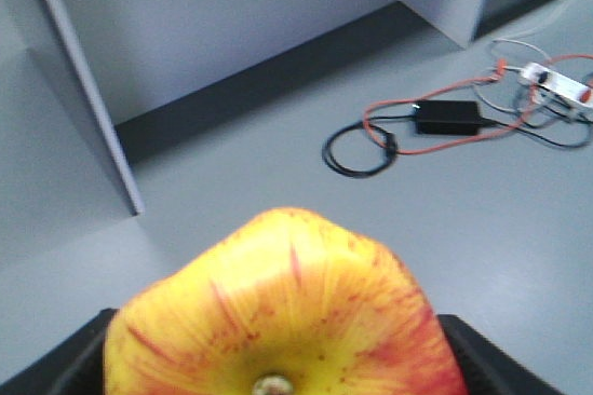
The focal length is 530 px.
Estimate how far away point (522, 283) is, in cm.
123.6
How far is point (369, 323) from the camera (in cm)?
9.0
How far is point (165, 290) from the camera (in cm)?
9.3
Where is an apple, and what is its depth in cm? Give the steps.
Position in the image: (287, 364)
Opposite edges: (105, 350), (450, 350)
Span in the image = 450 - 105 = 345 px
Physical span: about 6.0 cm
Depth = focal length * physical span / span in the image = 530 * 6.0 / 345 = 9.2 cm
